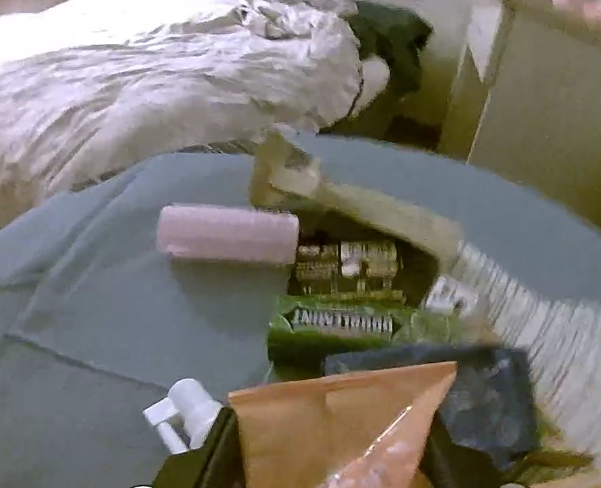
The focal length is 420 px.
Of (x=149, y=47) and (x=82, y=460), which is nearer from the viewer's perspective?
(x=82, y=460)

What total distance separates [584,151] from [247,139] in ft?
1.78

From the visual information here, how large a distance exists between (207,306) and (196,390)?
0.173 feet

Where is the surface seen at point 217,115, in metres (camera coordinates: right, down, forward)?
(-0.104, -0.164, 0.504)

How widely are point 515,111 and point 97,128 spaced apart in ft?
2.00

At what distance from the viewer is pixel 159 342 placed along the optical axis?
163 mm

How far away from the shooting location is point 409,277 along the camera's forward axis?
0.659 ft

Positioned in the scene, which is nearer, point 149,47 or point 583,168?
point 583,168

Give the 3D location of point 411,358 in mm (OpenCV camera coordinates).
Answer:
(37, 38, 132)

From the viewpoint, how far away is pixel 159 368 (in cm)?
15.3

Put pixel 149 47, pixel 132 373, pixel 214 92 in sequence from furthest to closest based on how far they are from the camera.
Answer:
1. pixel 149 47
2. pixel 214 92
3. pixel 132 373

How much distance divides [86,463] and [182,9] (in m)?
1.84

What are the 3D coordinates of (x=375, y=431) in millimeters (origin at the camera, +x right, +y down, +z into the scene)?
(19, 46, 96)

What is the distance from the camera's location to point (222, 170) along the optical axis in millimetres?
271

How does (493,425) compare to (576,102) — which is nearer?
(493,425)

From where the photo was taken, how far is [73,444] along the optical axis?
121 millimetres

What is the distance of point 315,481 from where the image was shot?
89mm

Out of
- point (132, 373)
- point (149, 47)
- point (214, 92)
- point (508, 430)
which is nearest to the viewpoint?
point (508, 430)

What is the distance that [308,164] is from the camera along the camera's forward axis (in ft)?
0.77

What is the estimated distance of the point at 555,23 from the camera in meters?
0.49

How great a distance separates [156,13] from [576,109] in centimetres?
163.2

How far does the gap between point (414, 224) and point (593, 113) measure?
56.2cm

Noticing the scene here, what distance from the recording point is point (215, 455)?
3.37 inches
